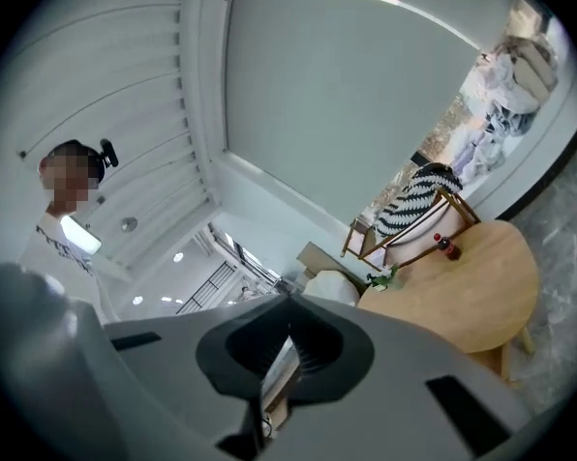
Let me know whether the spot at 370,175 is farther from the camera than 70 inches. no
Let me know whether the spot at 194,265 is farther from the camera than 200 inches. yes
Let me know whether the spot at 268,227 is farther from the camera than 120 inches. no
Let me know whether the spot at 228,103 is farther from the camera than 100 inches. no
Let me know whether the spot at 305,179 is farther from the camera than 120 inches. no
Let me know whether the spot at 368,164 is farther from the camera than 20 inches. yes
